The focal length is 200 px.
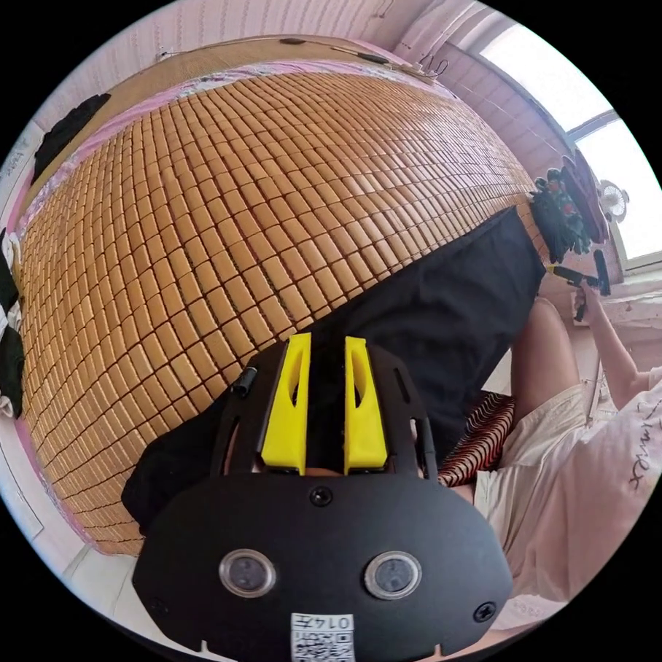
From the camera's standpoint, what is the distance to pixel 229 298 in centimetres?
24.1

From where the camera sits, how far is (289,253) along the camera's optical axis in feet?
0.870

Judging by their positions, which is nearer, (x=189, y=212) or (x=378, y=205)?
(x=189, y=212)

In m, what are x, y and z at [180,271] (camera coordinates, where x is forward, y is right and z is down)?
(0.226, -0.203, -0.081)

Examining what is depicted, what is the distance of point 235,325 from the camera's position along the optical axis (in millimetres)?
239

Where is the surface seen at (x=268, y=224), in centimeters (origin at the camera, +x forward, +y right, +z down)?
(26.3, -8.8, -15.2)

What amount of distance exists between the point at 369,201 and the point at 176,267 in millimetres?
318

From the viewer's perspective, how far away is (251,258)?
0.825ft

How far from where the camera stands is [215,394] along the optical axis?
22.6 cm

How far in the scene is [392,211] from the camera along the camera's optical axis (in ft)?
1.037

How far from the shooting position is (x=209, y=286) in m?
0.234

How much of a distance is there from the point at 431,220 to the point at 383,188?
11.0cm

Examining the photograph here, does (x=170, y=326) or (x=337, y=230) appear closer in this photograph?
(x=170, y=326)

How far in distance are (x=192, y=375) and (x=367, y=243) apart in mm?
308

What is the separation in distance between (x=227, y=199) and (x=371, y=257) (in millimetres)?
237

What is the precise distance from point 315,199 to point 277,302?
17.9cm

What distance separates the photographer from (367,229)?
0.300m

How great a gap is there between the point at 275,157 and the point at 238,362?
347 mm

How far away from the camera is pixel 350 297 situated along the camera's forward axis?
0.281 metres

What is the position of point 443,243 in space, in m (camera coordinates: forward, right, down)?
(0.340, 0.217, -0.169)

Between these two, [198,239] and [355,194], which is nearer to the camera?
[198,239]
